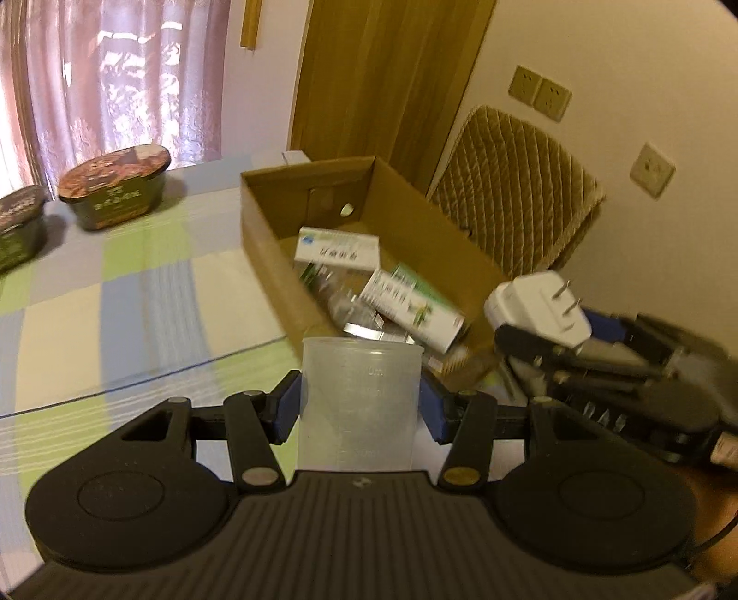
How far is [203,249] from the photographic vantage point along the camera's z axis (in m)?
0.478

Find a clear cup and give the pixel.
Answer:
(360, 397)

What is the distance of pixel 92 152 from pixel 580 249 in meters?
1.800

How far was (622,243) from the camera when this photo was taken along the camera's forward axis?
0.601 metres

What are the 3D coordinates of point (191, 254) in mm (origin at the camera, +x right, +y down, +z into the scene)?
(-253, -60, 467)

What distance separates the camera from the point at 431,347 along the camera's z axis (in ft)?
1.193

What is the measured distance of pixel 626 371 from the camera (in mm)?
122

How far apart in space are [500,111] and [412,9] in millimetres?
339

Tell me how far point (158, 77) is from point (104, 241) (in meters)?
1.059

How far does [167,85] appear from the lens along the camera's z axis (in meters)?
1.060

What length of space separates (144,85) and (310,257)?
1.256 metres

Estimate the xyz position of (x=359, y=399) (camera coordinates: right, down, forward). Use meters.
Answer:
(-0.001, 0.041, 0.130)

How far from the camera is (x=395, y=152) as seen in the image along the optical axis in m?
0.898

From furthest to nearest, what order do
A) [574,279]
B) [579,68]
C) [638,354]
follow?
[574,279] → [579,68] → [638,354]

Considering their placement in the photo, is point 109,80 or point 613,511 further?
point 109,80

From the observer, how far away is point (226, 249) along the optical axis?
487mm

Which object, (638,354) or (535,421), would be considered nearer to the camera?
(535,421)

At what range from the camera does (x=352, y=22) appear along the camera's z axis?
0.550 metres
